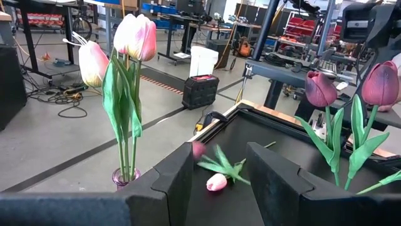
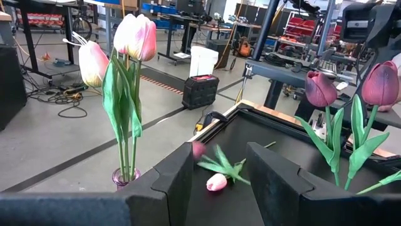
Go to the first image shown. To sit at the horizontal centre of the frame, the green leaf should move left.
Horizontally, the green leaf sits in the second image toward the right.
